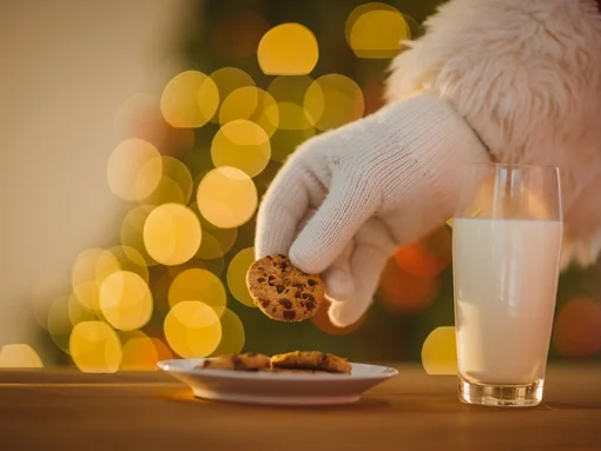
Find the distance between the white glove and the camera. 0.937 m
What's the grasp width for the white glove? 0.097 m
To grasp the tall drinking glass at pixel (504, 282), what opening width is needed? 0.060 m
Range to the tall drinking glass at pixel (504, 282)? 0.830 m
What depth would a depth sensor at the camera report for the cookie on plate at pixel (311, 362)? 0.820 m
